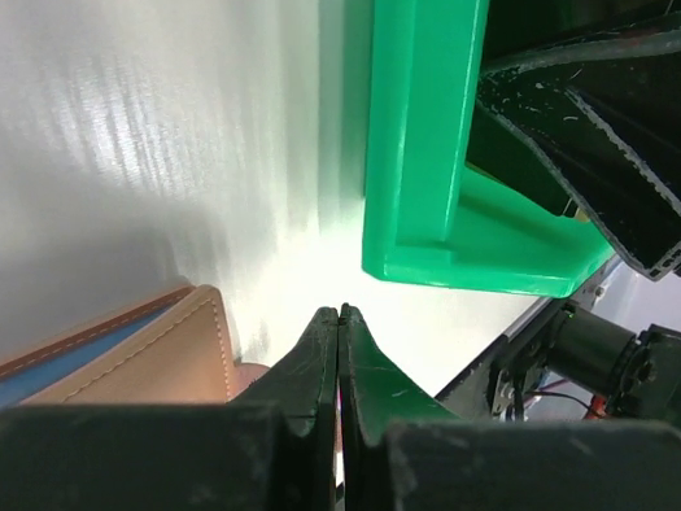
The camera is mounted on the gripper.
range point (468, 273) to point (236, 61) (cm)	9
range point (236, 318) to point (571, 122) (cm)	12
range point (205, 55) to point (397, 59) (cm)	5
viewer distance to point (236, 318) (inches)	7
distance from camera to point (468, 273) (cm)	16
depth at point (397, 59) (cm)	13
